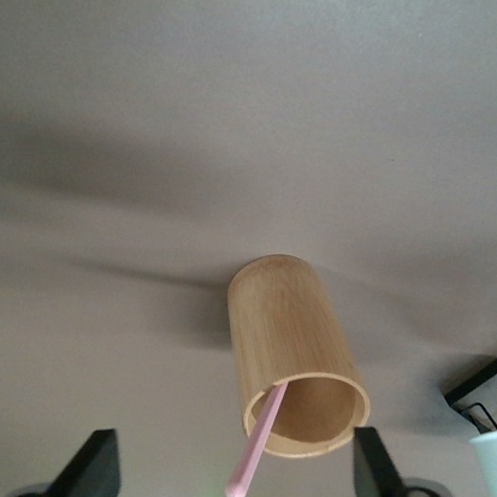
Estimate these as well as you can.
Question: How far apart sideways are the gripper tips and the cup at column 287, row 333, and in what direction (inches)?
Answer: right: 0.9 inches

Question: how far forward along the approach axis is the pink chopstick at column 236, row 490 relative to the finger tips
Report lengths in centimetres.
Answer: 1.4 centimetres

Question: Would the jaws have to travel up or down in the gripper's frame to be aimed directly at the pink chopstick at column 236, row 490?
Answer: down

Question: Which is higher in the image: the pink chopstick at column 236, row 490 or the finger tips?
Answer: the finger tips

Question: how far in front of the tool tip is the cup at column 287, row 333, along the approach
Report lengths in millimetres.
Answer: 129 millimetres

